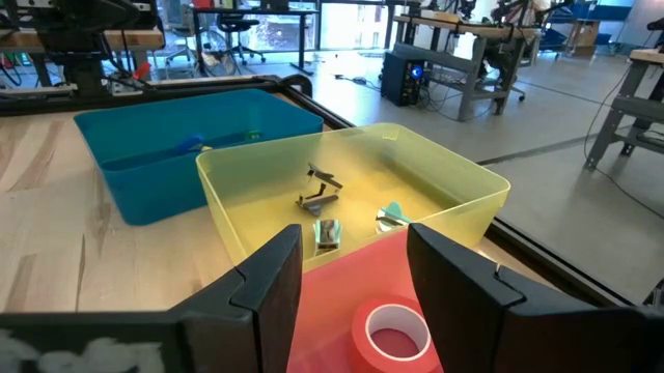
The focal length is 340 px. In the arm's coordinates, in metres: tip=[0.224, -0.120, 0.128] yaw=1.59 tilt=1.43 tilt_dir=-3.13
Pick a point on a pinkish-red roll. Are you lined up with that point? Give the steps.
Pinkish-red roll: pixel (391, 331)
Where the gripper would land if lowered straight down: below the picture
Gap right in the picture ~ 0.038 m
Gap up in the picture ~ 0.076 m
Picture right, in the arm's axes = (cos(yaw), sin(yaw)) = (cos(1.59), sin(1.59)) = (-0.019, 1.000)
Picture up, in the arm's axes = (-sin(yaw), cos(yaw)) = (-1.000, -0.019)
Move = gap right * picture right + gap up * picture up = 0.038 * (-0.019, 1.000) + 0.076 * (-1.000, -0.019) = (-0.077, 0.037) m
Target = tip + move = (0.224, -0.120) + (-0.077, 0.037) = (0.147, -0.083) m
Length of the move = sqrt((-0.077)**2 + 0.037**2) = 0.085 m
Lined up (within 0.02 m)? 0.085 >= 0.02, so no
